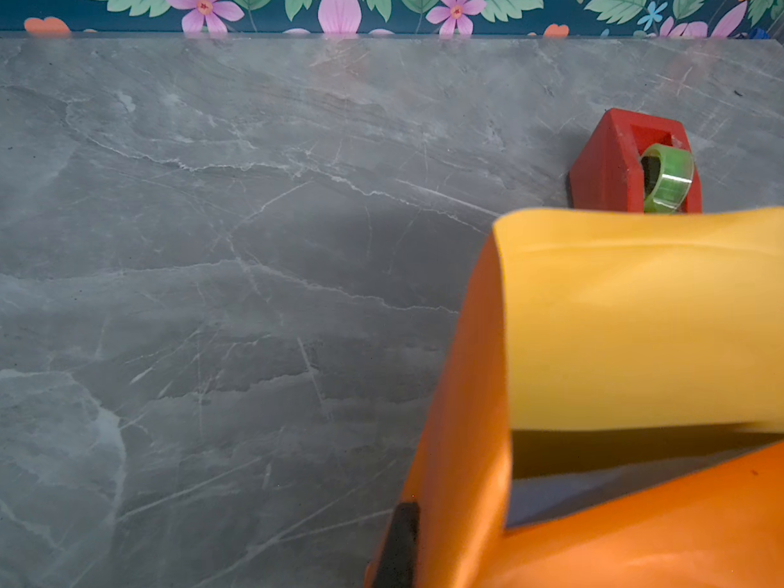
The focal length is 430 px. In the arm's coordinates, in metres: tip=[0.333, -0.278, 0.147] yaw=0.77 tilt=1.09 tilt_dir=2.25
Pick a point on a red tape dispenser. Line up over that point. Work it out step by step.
Red tape dispenser: pixel (634, 167)
Going straight down, the gripper lands at: (380, 566)
Offset right in the image: about 0.147 m
Offset up in the image: about 0.203 m
Image right, in the arm's axes = (cos(yaw), sin(yaw)) = (cos(0.77), sin(0.77)) = (0.718, 0.696)
Image up, in the arm's axes = (-sin(yaw), cos(yaw)) = (-0.696, 0.718)
Move = offset right * image right + offset up * image up = 0.147 * (0.718, 0.696) + 0.203 * (-0.696, 0.718) = (-0.036, 0.248) m
Goal = tip + move = (0.333, -0.278) + (-0.036, 0.248) = (0.297, -0.030) m
Length of the move = sqrt((-0.036)^2 + 0.248^2) = 0.251 m
Already lined up (within 0.02 m)? 0.251 >= 0.02, so no
